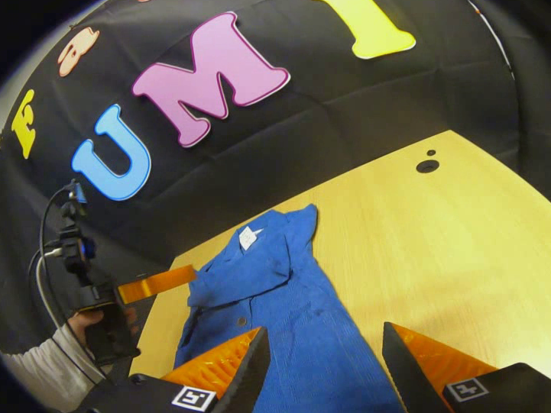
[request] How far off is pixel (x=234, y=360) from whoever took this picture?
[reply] About 9.5 cm.
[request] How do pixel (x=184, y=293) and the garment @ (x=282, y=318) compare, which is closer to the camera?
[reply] The garment @ (x=282, y=318).
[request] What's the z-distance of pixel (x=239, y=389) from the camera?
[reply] About 7.3 cm.
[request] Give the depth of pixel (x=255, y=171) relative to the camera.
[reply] About 69.0 cm.
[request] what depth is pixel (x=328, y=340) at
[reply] About 27.1 cm.
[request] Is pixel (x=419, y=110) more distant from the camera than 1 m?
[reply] Nope.
